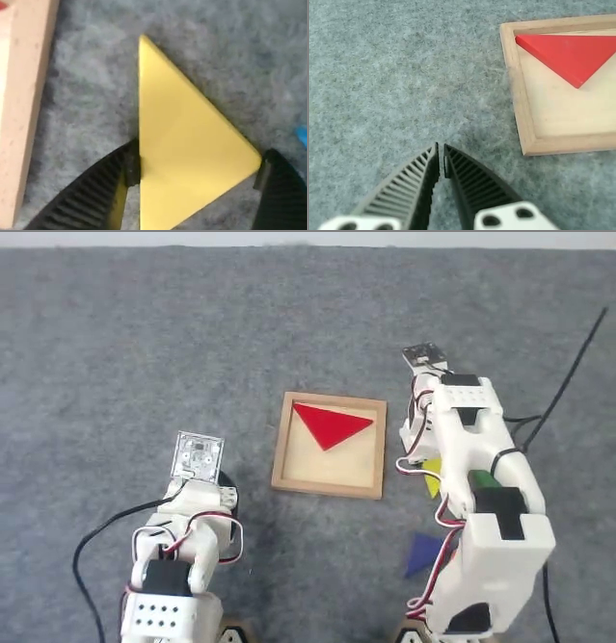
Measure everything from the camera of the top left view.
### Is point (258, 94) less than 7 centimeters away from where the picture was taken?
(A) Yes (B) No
B

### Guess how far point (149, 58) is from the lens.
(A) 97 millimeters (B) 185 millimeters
A

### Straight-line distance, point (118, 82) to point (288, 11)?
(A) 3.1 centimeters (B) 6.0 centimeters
B

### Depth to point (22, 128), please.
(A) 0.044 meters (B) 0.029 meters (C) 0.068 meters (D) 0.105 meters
D

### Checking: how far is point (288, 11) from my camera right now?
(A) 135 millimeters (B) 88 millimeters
B

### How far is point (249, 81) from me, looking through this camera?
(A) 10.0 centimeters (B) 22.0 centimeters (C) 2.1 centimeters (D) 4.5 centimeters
A

